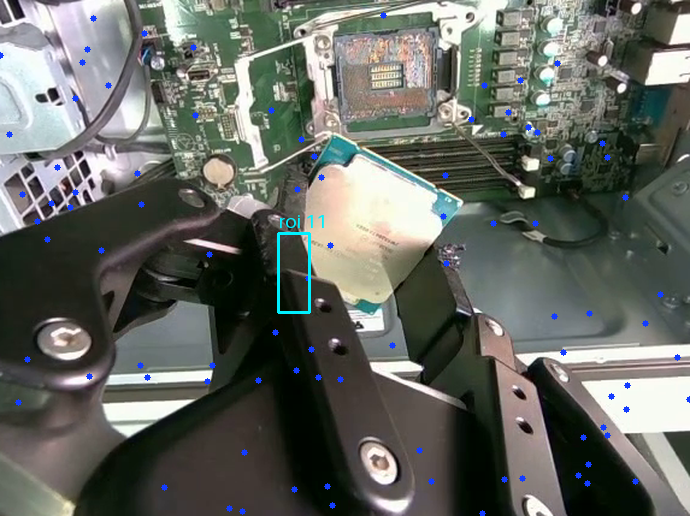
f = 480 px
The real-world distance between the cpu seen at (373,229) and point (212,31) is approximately 19 centimetres.
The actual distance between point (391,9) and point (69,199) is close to 23 centimetres.
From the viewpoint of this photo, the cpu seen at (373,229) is 15 centimetres away.
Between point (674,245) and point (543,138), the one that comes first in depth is point (674,245).
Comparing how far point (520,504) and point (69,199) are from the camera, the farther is point (69,199).
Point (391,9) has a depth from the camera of 25 centimetres.
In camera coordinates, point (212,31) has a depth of 27 centimetres.
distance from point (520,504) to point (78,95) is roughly 33 centimetres
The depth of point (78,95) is 30 centimetres.
